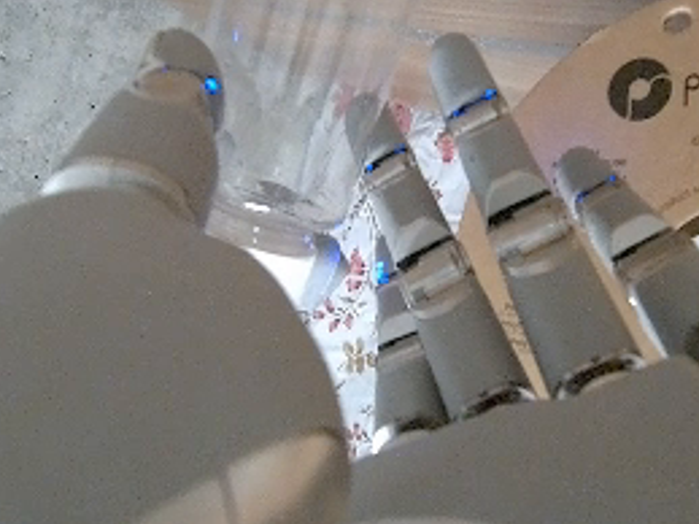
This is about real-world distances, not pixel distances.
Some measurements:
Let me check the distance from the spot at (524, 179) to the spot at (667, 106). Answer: 10.4 centimeters.
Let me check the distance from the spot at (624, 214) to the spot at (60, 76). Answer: 78.1 centimeters.
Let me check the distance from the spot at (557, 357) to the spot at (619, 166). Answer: 12.6 centimeters.
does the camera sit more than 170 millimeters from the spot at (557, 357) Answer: No.
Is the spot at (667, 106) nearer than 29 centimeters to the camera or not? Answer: Yes.
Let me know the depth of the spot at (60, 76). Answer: 75.8 centimeters.
